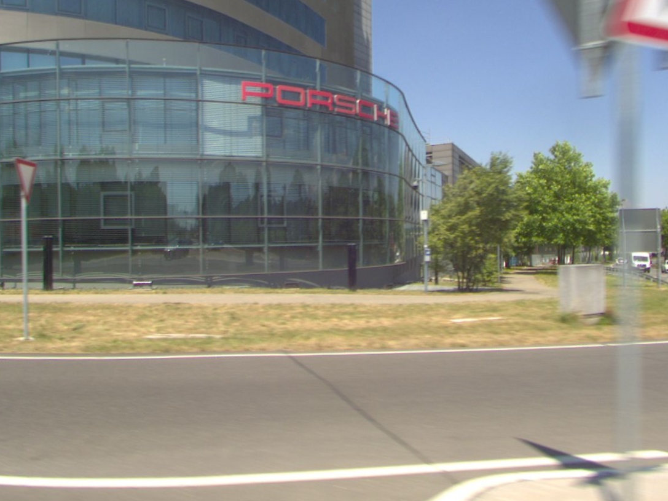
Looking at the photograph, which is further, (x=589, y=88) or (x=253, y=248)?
(x=253, y=248)

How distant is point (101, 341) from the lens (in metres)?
9.62

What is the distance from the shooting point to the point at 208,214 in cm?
2329

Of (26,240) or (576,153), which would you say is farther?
(576,153)

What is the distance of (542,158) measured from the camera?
67442 millimetres

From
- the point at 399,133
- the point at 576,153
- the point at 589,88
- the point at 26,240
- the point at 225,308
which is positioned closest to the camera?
the point at 589,88

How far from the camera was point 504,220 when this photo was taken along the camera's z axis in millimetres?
24705

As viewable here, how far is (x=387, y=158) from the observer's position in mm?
29616

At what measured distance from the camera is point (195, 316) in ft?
42.0

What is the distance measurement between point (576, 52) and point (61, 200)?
22.5m

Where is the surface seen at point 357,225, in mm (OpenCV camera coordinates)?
(1055, -1093, 27400)

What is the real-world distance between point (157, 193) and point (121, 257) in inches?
110

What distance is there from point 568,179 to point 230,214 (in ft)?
171

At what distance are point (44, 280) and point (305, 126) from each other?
12071 mm

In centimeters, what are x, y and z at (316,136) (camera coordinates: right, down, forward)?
(-75, -470, 2571)

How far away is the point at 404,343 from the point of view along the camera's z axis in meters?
10.4

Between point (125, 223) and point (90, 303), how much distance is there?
862cm

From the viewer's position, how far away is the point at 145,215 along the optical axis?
22334mm

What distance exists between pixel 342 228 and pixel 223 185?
5.72 m

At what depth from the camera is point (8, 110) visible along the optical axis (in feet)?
75.2

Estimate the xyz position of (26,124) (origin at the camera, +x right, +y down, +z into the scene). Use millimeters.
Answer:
(-11916, -4691, 22898)

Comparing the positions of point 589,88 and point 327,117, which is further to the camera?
point 327,117

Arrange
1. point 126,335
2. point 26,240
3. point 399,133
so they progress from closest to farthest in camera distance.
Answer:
point 126,335 < point 26,240 < point 399,133
